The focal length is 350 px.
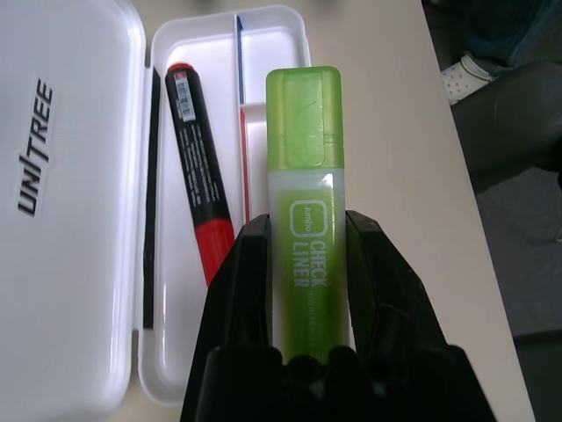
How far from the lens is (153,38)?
7.69 inches

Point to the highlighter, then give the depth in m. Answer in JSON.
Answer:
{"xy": [304, 190], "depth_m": 0.106}

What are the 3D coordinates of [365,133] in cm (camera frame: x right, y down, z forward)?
(4.4, -4.0, 18.1)

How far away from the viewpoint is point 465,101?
35.5 cm

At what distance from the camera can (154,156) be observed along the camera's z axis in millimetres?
180

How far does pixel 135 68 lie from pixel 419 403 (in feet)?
0.643

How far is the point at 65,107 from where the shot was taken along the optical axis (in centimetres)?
14.3

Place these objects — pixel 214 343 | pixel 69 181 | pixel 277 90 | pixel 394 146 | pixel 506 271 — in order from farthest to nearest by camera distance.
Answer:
pixel 506 271 → pixel 394 146 → pixel 69 181 → pixel 277 90 → pixel 214 343

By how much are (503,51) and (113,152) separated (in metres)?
1.097

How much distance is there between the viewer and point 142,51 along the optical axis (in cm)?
19.0

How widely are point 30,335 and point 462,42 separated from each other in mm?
1207

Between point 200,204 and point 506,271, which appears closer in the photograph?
point 200,204

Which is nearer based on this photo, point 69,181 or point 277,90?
point 277,90

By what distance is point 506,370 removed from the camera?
0.464ft

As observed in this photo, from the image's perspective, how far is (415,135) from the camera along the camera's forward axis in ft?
0.582

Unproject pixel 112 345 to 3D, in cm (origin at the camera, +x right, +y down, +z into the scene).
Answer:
(-7.0, 5.7, 14.5)

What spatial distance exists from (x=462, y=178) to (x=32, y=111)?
18.5 centimetres

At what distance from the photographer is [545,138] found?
0.298 metres
